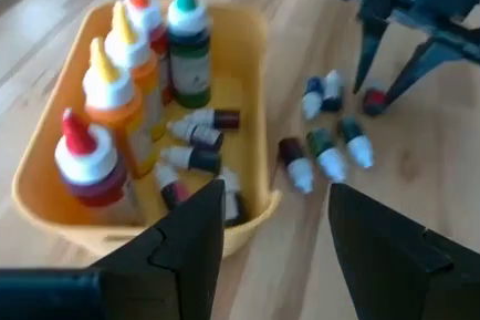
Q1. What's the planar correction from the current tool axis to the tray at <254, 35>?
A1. 8 mm to the left, then 33 mm up

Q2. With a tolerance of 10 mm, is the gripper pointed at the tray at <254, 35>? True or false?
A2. false

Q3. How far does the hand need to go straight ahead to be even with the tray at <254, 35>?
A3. approximately 224 mm

